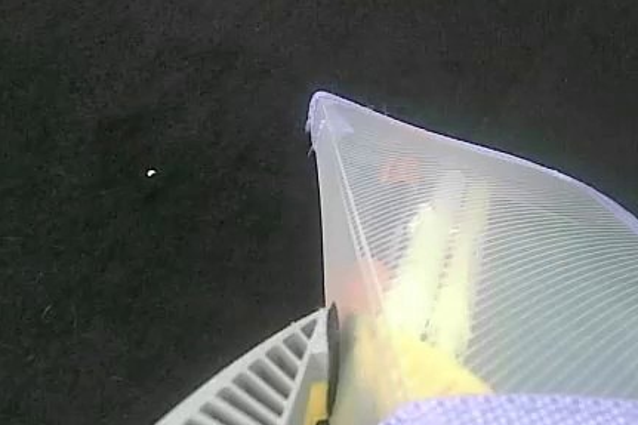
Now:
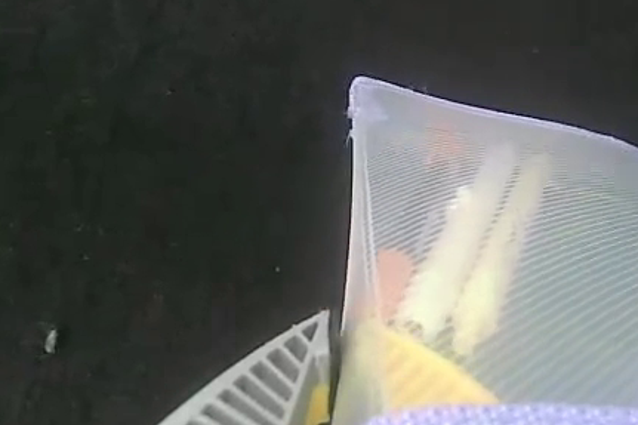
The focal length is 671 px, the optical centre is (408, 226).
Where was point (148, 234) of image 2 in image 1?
hidden
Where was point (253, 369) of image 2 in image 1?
on the gripper
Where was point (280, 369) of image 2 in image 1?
on the gripper
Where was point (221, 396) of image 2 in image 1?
on the gripper
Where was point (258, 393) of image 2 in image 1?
on the gripper
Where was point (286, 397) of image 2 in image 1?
on the gripper
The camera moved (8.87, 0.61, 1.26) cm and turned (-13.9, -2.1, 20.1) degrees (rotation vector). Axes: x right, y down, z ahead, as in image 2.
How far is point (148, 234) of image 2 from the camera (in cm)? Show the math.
Same point in image 1: hidden, so can't triangulate
Depth by eye ≈ 24.9 cm
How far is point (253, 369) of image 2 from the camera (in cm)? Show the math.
Same point in image 1: it moves with the camera, so can't triangulate
Depth by eye ≈ 11.0 cm
